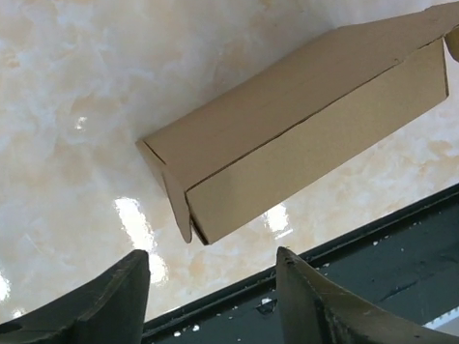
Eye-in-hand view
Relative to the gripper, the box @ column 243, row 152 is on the right.
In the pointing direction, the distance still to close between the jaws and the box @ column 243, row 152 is 4.4 centimeters.
